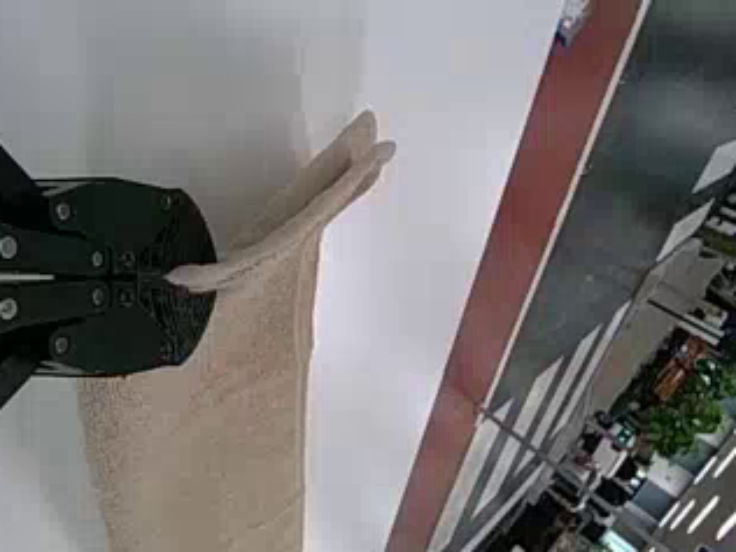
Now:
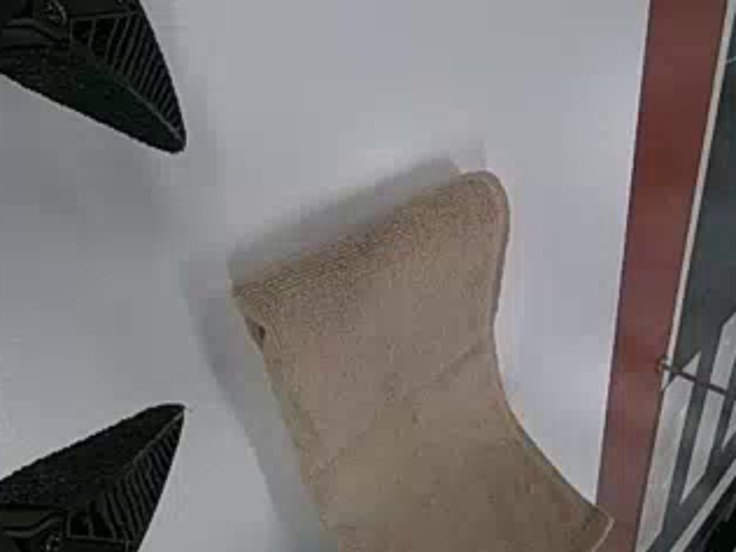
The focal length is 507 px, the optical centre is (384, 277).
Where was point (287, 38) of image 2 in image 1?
[181, 401]
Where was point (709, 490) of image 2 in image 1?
[499, 505]
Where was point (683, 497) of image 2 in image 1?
[477, 508]
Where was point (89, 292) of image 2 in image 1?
out of view
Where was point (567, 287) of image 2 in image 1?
[371, 465]
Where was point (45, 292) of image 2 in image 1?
out of view
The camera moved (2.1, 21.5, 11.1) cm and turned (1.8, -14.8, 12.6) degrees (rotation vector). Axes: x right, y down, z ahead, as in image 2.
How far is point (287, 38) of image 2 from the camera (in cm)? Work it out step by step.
Match in image 1: (181, 401)
Lens distortion: small
With the camera's turn undone = (181, 401) rotated by (-1.8, 14.8, -12.6) degrees = (351, 436)
Parallax in y = 436 - 38 = 398 px
Pixels from centre = 436 - 277 = 159 px
Depth = (focal length * move down - pixels from centre * move ahead) / parallax = (507 * 21.5 - 159 * 11.1) / 398 = (10900.5 - 1764.9) / 398 = 9135.6 / 398 = 23.0 cm
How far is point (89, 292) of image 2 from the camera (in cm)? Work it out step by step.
Match in image 1: out of view, so can't triangulate
Estimated depth ~ 20.6 cm
